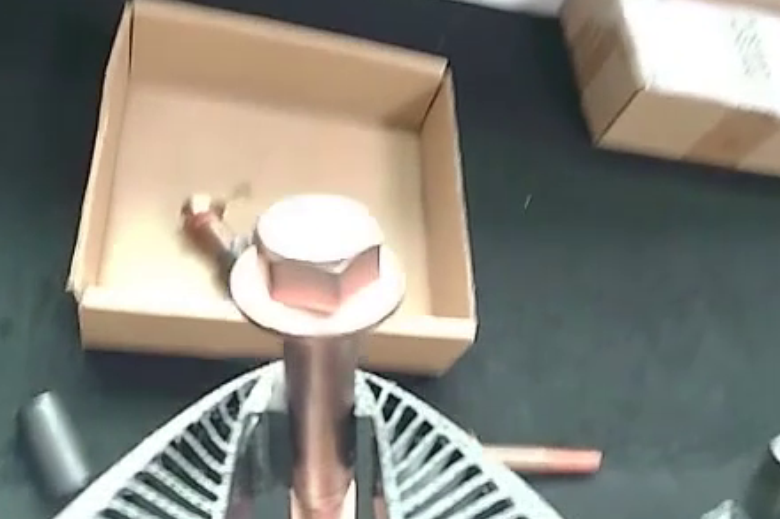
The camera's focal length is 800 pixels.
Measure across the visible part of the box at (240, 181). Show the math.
Actual span ≈ 16.2 cm
Edge pixels: (91, 170), (464, 199)
Span in the image = sqrt((464 - 91)^2 + (199 - 170)^2) = 374 px
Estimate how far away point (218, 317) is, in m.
0.295
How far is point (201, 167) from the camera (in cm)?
36.7
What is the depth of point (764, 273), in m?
0.446
